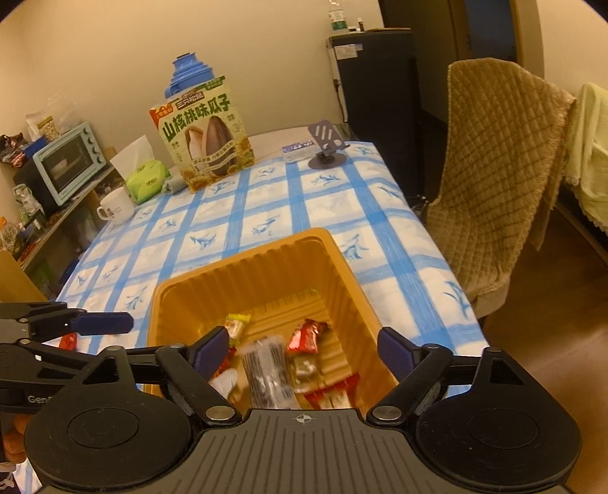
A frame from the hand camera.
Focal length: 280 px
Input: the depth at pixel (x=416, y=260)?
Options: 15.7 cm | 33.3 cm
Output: 33.3 cm
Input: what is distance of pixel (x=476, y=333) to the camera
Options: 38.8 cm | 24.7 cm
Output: 24.7 cm
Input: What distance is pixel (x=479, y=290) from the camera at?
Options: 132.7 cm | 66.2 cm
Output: 66.2 cm
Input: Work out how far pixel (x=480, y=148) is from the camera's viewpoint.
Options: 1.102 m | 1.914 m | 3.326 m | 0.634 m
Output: 0.634 m
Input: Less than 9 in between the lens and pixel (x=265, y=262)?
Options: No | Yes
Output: No
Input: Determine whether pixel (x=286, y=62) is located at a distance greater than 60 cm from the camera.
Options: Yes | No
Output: Yes
